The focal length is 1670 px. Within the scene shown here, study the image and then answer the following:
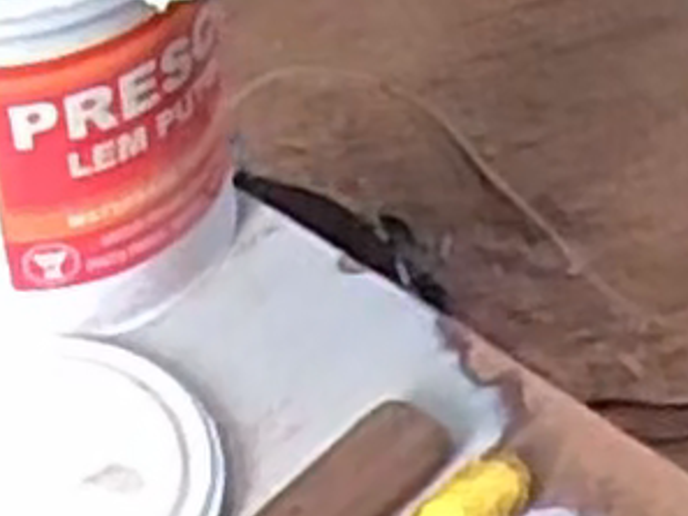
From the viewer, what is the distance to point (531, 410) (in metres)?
0.728

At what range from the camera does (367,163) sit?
1861 mm

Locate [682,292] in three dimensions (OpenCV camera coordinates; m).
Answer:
(0.337, 0.034, 1.741)

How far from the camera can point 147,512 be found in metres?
0.660

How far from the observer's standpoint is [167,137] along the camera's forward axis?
2.300ft

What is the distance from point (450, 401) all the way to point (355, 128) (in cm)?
126.0

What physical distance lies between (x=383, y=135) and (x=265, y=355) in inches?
47.51

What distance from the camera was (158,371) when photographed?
28.62 inches

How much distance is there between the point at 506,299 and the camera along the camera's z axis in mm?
1745

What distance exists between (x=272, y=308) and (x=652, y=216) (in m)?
1.105

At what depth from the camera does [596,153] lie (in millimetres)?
1899

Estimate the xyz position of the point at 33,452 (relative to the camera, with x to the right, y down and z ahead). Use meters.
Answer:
(-0.128, 0.080, 0.681)

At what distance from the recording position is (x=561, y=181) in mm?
1869

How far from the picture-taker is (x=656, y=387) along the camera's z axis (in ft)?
5.446

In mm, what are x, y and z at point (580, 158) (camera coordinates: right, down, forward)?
(258, -111, 1892)
